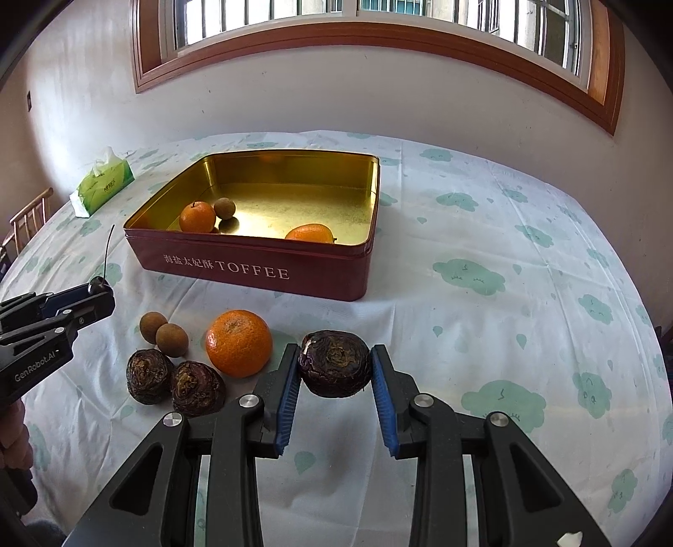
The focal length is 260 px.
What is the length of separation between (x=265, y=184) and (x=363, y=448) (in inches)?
12.59

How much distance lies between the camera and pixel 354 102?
1.712ft

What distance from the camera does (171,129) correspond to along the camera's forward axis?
658 millimetres

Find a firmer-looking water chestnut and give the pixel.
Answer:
(335, 364)

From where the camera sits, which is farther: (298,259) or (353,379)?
(298,259)

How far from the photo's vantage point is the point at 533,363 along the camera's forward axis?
0.499 ft

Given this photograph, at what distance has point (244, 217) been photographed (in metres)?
0.27

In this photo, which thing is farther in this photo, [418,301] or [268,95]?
[268,95]

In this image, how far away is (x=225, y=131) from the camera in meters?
0.65

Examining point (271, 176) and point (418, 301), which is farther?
point (271, 176)

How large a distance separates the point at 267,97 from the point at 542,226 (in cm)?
70.0

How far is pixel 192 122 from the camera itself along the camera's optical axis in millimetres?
634

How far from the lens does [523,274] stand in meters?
0.22

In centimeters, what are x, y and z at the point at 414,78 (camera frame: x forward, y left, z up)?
(44.0, -18.7, 48.3)

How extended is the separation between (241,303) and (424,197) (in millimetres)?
253

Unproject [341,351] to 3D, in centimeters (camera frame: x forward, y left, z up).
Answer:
(10.9, -0.3, -2.8)

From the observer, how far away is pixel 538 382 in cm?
14.1

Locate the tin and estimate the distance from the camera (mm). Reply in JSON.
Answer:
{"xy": [261, 257], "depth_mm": 174}

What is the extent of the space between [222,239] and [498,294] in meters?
0.23
